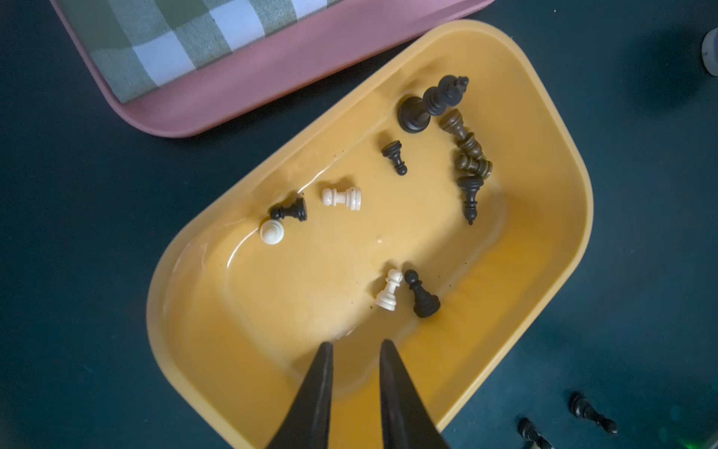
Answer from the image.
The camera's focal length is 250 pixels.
Input: Along the camera axes (x right, y down, z forward), how far is the toppled white pawn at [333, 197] from the camera in each direction? Give signed values in inches.
Output: (-0.6, -0.5, 6.9)
